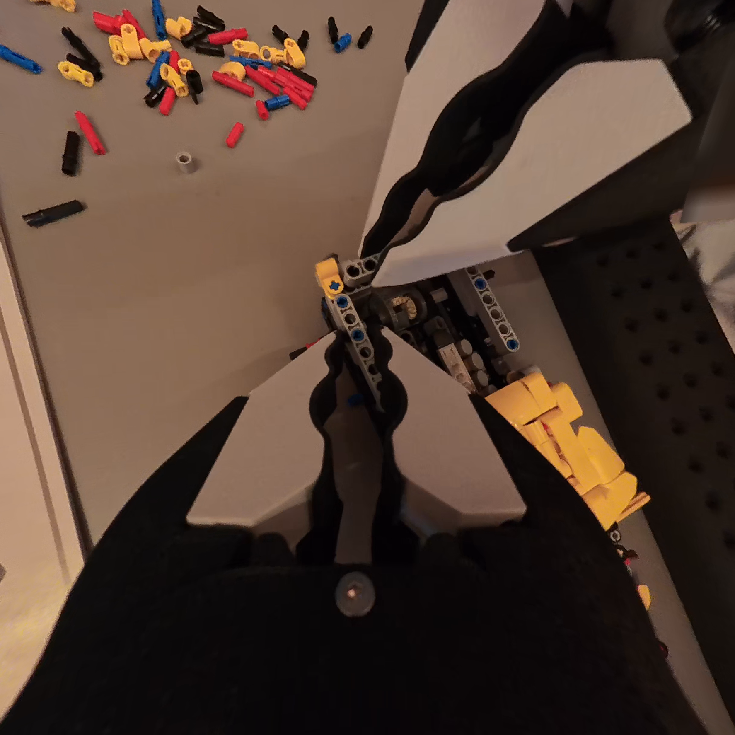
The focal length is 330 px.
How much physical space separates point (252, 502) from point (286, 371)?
0.149ft

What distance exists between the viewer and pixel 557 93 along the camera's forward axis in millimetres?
74

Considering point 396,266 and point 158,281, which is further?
point 158,281

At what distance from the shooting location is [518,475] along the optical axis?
73 mm

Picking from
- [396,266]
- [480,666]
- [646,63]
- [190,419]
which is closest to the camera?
[480,666]

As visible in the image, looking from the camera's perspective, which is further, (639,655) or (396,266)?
(396,266)

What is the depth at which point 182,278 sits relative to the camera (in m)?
0.169

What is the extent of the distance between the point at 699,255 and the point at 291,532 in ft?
1.014

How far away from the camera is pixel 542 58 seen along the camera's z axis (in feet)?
0.272

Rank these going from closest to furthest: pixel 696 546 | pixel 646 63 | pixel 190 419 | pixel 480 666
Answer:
1. pixel 480 666
2. pixel 646 63
3. pixel 190 419
4. pixel 696 546

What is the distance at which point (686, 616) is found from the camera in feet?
0.647

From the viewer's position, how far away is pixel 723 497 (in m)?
0.192

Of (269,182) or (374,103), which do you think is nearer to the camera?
(269,182)

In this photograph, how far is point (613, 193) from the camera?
73mm

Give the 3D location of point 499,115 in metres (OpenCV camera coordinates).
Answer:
(0.041, -0.079, 0.104)

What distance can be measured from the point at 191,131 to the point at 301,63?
0.082m

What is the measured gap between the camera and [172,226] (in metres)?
0.173

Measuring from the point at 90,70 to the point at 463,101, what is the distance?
21.0 cm

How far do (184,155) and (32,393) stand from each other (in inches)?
5.40

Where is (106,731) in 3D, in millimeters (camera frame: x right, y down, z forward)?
(-30, 41, 38)

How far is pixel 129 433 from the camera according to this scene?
0.152 metres

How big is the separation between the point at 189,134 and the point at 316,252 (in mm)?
97

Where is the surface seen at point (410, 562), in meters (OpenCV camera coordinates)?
(0.021, 0.096, 0.167)
